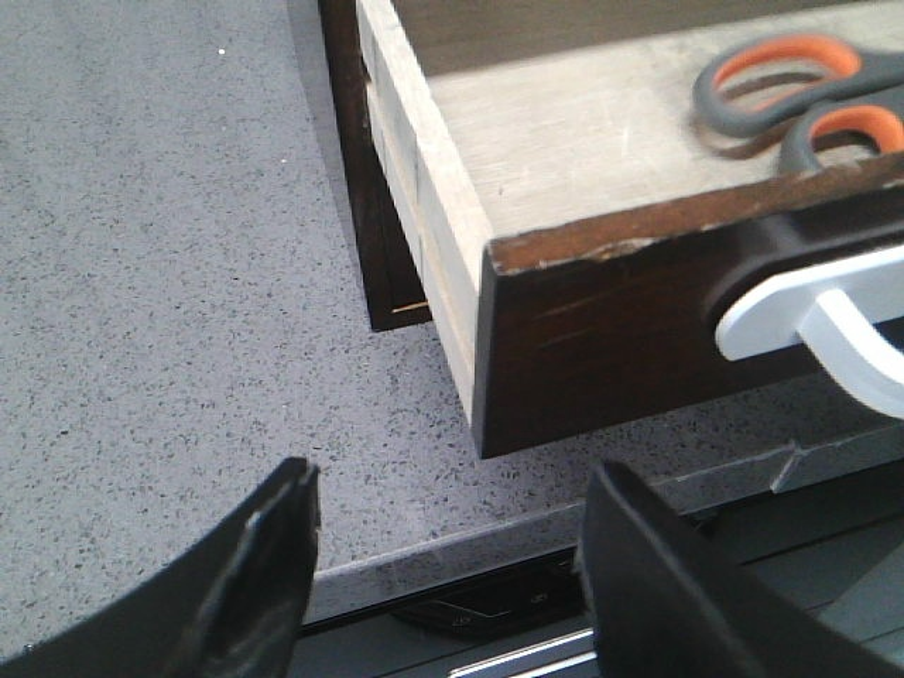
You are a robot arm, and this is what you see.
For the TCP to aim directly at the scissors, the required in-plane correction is 156 millimetres right and 54 millimetres up.
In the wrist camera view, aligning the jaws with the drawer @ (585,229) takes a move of 27 millimetres right and 39 millimetres up.
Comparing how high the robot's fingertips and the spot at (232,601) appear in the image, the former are higher.
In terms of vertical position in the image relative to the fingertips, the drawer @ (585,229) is further up.
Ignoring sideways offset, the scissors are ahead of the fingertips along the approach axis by 177 millimetres.
